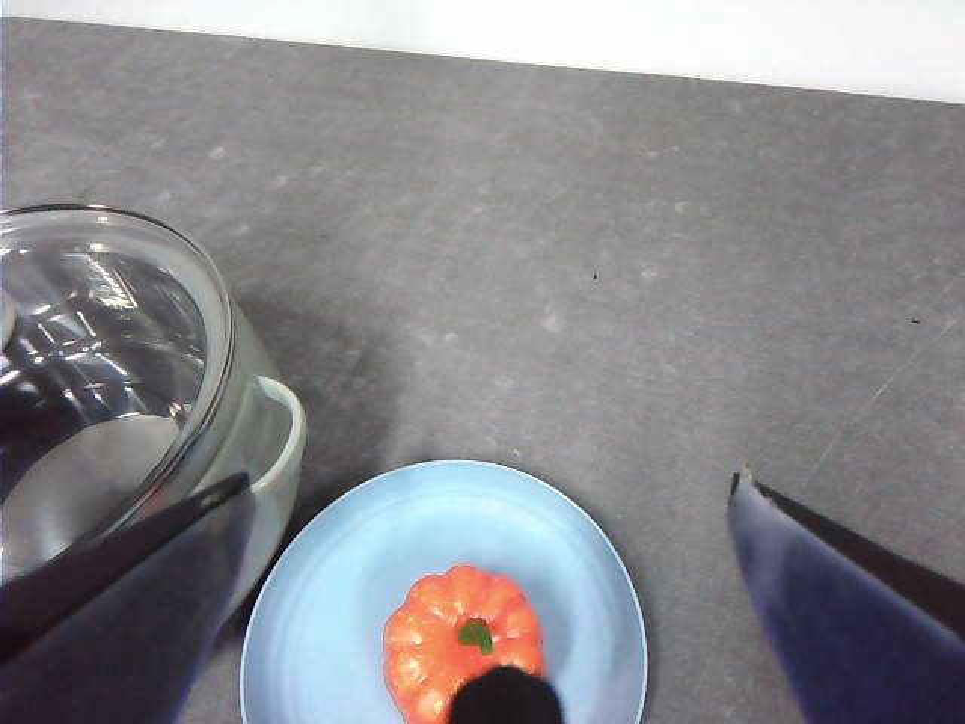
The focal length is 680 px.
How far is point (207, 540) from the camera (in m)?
0.11
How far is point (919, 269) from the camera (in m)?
0.50
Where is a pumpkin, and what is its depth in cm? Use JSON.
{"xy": [462, 655], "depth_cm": 29.9}
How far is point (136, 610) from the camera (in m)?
0.09
